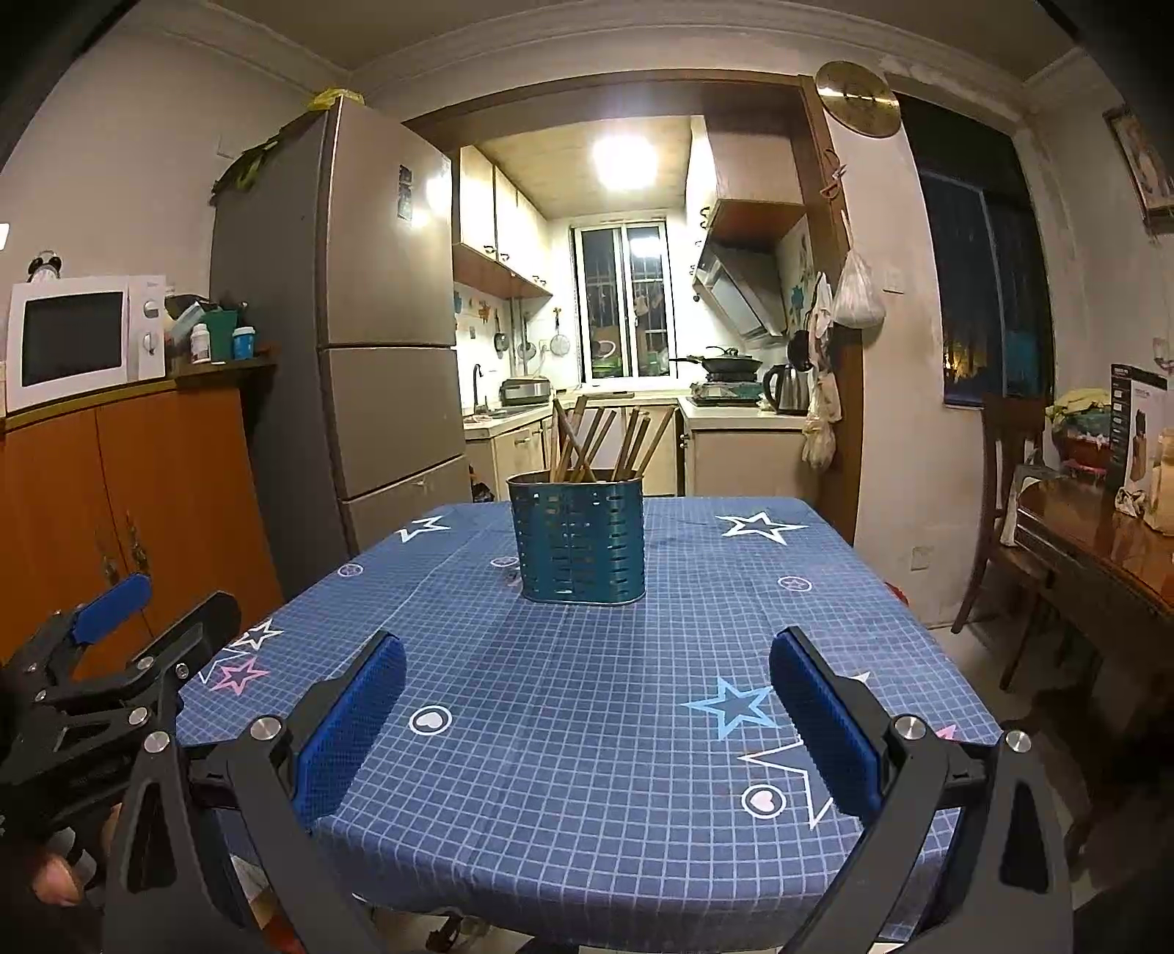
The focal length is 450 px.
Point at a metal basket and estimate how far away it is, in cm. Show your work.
Pixel: (580, 534)
Edges: (517, 539), (643, 535)
Size in pixels = √((643 - 517)² + (539 - 535)²) = 126 px
True size ≈ 14.0 cm
Depth = focal length · true size / size in pixels = 450 · 14.0 / 126 = 50.0 cm
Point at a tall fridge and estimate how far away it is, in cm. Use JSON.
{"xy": [336, 249], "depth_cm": 79.1}
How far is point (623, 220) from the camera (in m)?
3.13
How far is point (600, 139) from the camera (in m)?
1.88
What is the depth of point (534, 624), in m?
0.46
